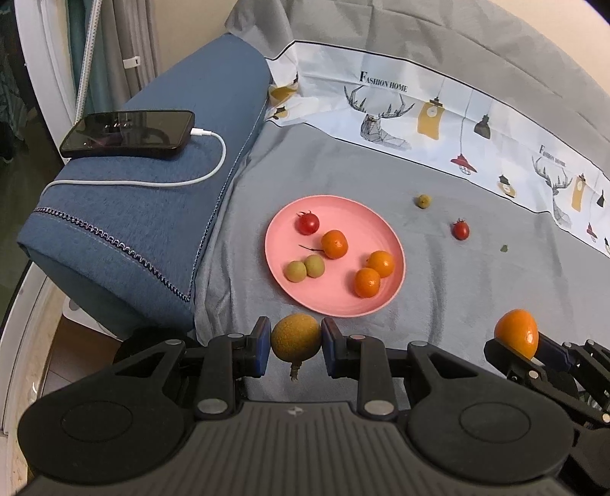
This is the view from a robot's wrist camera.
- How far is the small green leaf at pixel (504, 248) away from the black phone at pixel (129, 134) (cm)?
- Best guess: 65.6 cm.
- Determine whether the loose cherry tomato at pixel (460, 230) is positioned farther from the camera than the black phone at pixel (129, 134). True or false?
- true
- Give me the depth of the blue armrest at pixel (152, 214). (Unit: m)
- Roughly 0.244 m.
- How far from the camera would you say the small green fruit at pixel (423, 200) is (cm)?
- Close to 49.1 cm.
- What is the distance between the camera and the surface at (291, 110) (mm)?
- Depth: 606 mm.
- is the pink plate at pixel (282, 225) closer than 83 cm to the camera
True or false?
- true
